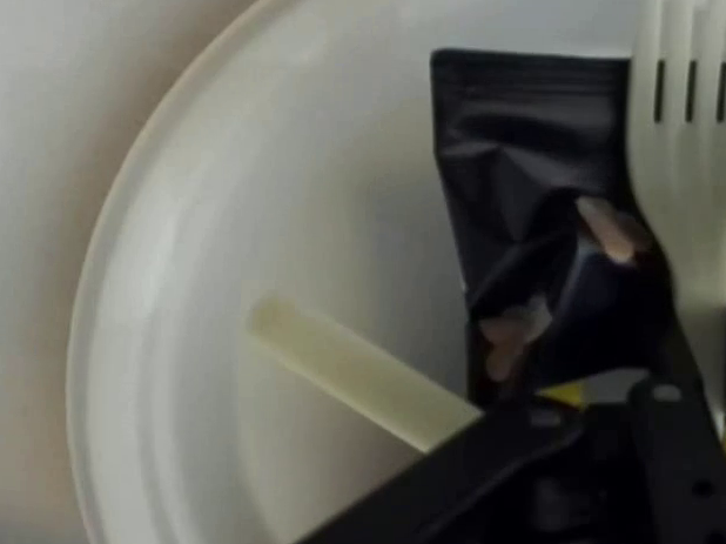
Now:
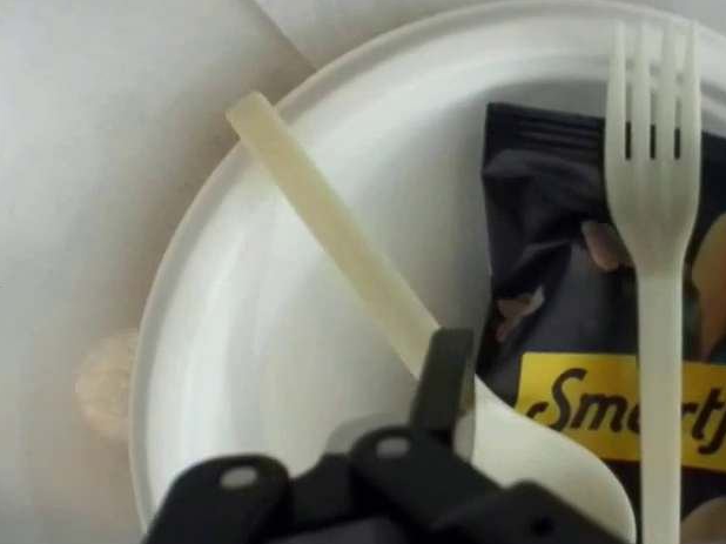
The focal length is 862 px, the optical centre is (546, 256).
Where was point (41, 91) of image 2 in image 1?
out of view
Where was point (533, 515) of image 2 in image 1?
on the gripper
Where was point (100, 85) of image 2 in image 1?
[31, 4]
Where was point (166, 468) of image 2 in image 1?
[114, 457]
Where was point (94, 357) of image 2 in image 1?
[32, 329]
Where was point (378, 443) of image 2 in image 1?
on the gripper
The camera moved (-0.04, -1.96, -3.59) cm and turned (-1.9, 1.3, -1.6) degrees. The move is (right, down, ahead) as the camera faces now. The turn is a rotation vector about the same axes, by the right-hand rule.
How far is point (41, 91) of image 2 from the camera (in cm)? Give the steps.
In image 1: out of view, so can't triangulate
Depth by eye ≈ 20.7 cm
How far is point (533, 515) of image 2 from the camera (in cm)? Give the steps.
In image 1: it moves with the camera, so can't triangulate
Depth by eye ≈ 9.3 cm
